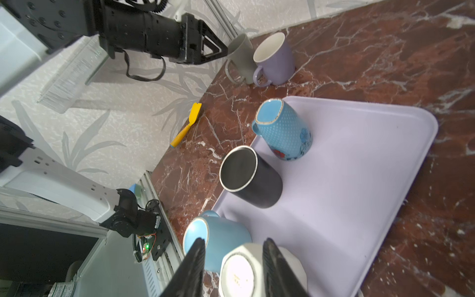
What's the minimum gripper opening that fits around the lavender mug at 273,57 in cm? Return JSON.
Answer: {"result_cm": 9.7}
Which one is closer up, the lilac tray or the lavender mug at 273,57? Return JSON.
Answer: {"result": "lilac tray"}
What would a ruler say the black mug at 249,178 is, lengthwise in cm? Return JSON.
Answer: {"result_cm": 12.1}
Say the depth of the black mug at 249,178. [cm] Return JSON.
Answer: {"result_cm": 25.6}
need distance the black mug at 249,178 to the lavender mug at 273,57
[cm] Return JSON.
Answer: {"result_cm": 29.5}
